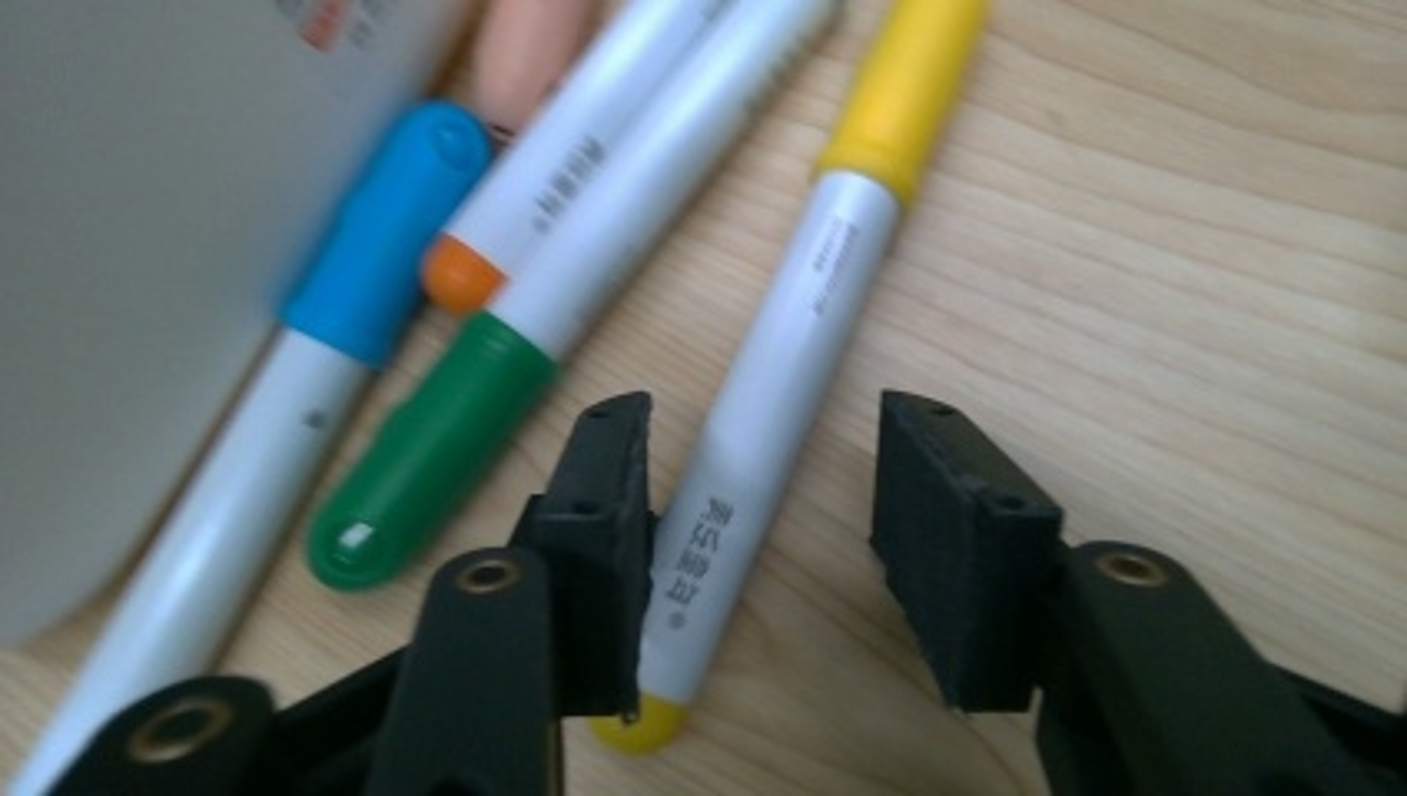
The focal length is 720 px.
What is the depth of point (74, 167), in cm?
8.1
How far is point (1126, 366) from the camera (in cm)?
11.3
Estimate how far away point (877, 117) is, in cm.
11.5
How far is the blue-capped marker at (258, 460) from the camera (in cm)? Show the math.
Physical size ≈ 1.5 cm
Endpoints: (218, 438), (305, 487)
Size in the image = √((305 - 218)² + (487 - 438)²) = 100 px
Distance from the camera = focal length × physical size / size in the image = 720 × 1.5 / 100 = 10.8 cm
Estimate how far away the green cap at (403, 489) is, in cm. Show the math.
Physical size ≈ 4.6 cm
Endpoints: (332, 584), (519, 335)
Size in the image = √((519 - 332)² + (584 - 335)²) = 311 px
Distance from the camera = focal length × physical size / size in the image = 720 × 4.6 / 311 = 10.6 cm
